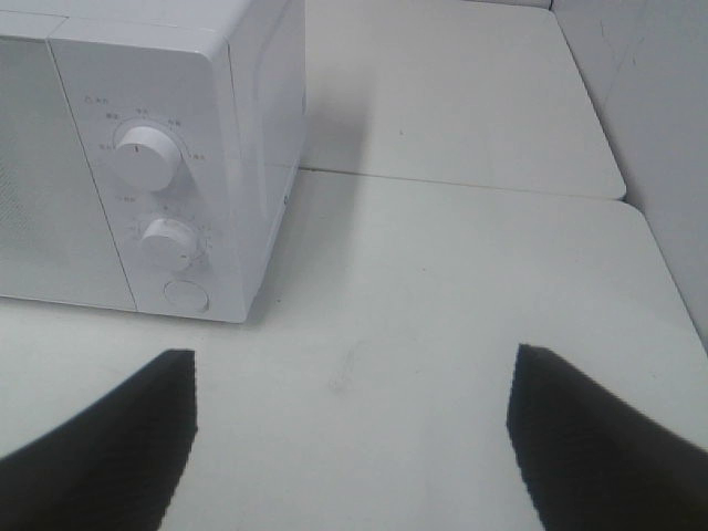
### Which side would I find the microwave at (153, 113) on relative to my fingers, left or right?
left

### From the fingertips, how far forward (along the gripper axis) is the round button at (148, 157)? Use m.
0.231

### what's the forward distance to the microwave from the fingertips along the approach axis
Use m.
0.239

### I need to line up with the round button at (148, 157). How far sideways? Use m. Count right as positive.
-0.119

